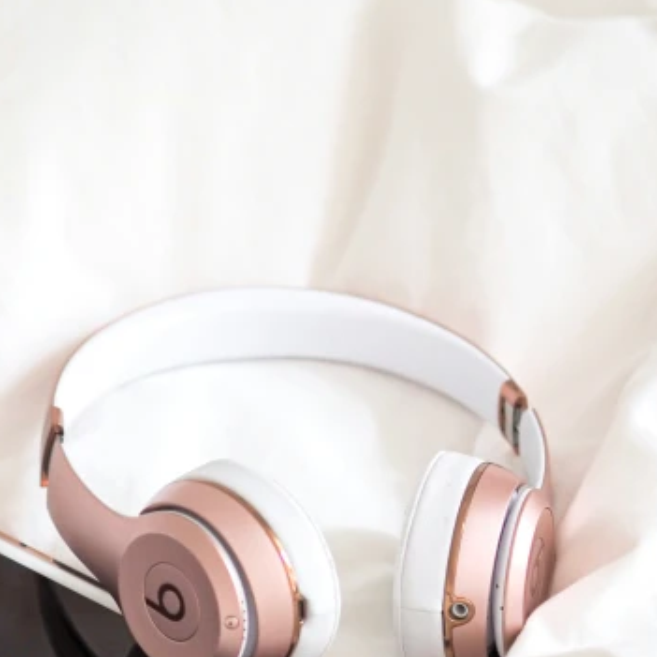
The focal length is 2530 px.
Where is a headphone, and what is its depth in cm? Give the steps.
Pixel: (262, 543)
Endpoints: (42, 457), (551, 536)
Size in pixels = √((551 − 42)² + (536 − 457)²) = 515 px
True size ≈ 15.9 cm
Depth = focal length × true size / size in pixels = 2530 × 15.9 / 515 = 78.1 cm
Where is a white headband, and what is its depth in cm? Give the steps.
Pixel: (304, 341)
Endpoints: (94, 334), (521, 390)
Size in pixels = √((521 − 94)² + (390 − 334)²) = 431 px
True size ≈ 15.3 cm
Depth = focal length × true size / size in pixels = 2530 × 15.3 / 431 = 89.8 cm
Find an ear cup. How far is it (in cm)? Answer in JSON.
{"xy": [453, 564], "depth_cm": 77.2}
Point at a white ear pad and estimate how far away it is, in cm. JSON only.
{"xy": [429, 560], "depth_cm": 77.7}
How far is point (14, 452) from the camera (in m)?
0.884
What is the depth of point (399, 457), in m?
0.884
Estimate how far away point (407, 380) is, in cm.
91.2
